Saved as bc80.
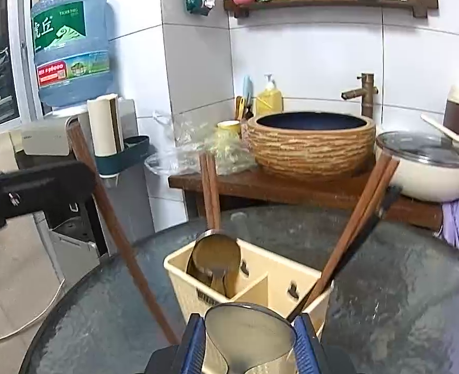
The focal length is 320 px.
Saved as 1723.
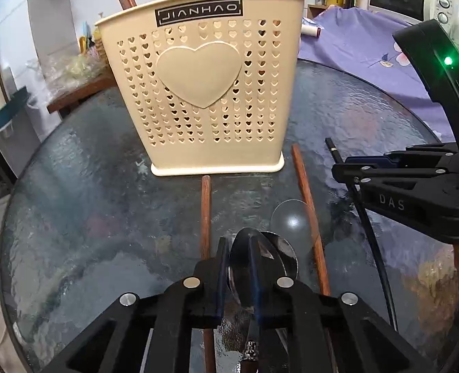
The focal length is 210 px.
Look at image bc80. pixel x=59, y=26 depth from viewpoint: 793 millimeters.
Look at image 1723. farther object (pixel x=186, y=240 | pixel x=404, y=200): Pixel x=186, y=240.
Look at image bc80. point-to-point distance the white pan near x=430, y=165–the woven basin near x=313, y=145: 293 millimeters.
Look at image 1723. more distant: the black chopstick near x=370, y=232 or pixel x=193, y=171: Pixel x=193, y=171.
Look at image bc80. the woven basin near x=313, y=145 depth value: 787 millimeters.
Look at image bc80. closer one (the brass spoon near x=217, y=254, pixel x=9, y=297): The brass spoon near x=217, y=254.
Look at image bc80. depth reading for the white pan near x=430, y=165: 628 millimeters.
